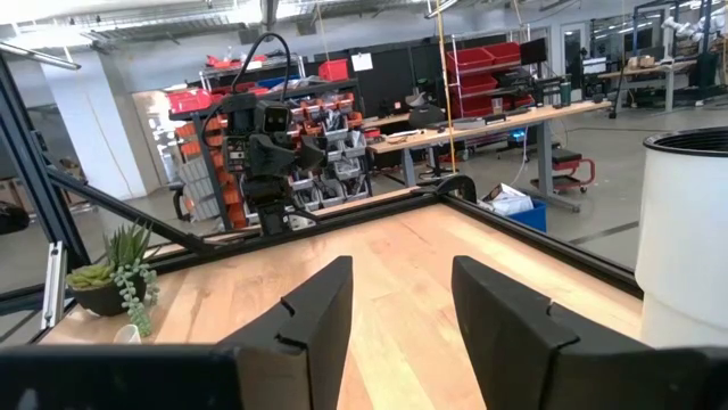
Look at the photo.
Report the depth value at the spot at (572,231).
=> Around 92.0 inches.
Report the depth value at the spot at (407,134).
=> Around 103.9 inches.
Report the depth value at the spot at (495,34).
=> Around 177.6 inches.
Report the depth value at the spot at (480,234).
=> Around 24.1 inches.
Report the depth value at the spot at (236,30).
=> Around 182.3 inches.
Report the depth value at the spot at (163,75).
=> Around 179.3 inches.
